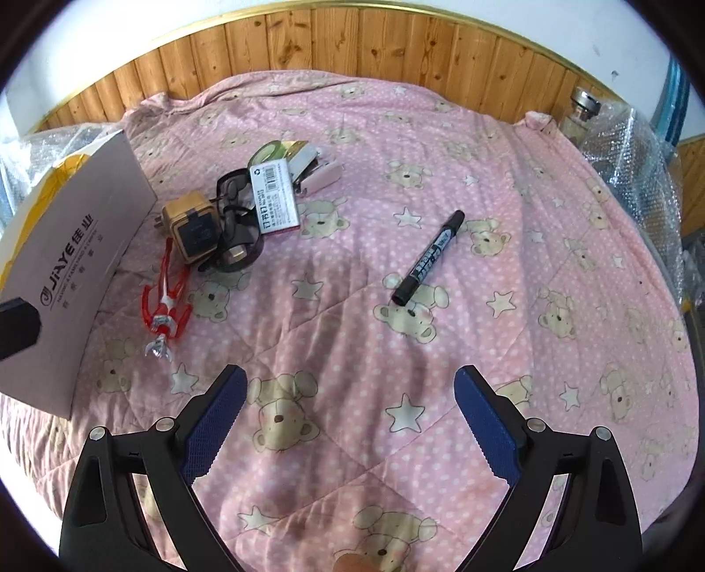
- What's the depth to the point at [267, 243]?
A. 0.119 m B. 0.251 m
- B.
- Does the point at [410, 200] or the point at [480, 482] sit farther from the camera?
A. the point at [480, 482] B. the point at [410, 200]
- B.
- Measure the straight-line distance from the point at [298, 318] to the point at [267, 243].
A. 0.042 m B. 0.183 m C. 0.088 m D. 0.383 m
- C.
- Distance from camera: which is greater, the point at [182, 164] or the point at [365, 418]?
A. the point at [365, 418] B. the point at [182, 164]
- B.
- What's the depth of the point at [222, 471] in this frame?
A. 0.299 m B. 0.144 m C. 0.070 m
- B.
